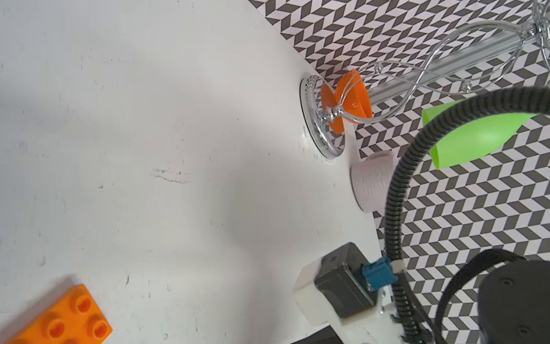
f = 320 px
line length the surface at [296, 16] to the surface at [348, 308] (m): 0.476
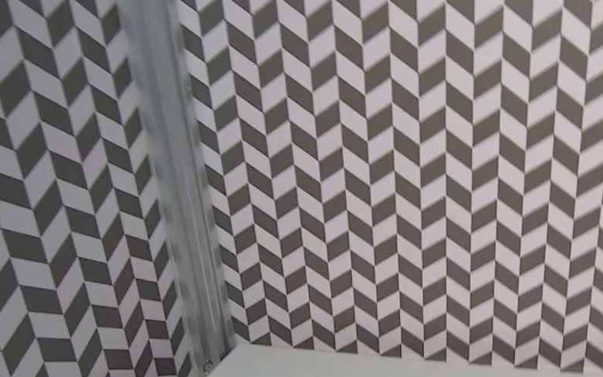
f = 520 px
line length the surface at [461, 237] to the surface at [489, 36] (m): 0.179
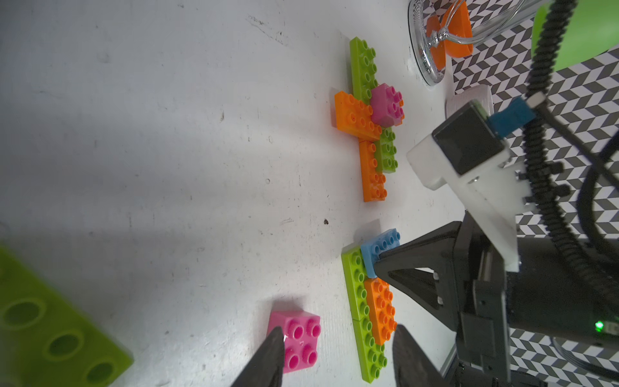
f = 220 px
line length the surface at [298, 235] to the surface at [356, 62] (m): 0.180
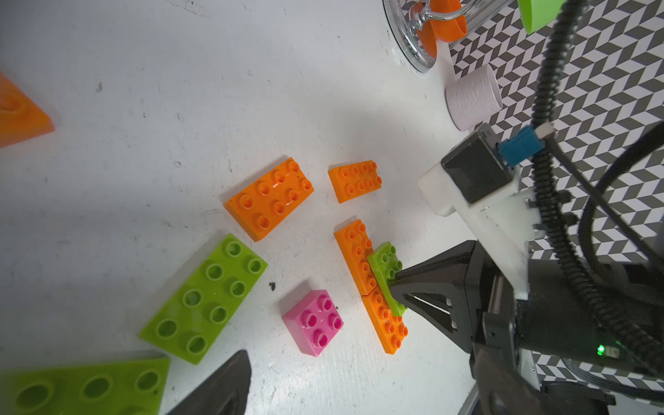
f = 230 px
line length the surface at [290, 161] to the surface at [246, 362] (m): 0.138
